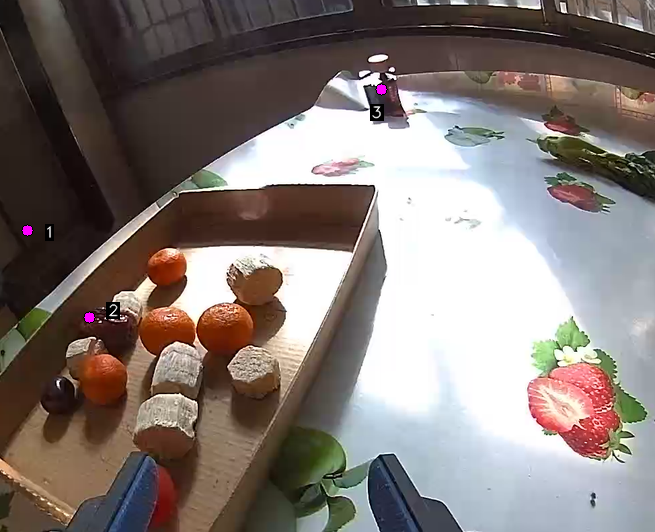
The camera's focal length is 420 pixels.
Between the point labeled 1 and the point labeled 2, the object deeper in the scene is the point labeled 1.
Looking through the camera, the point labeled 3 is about 63.4cm away.
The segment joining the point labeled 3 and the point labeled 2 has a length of 56.2cm.
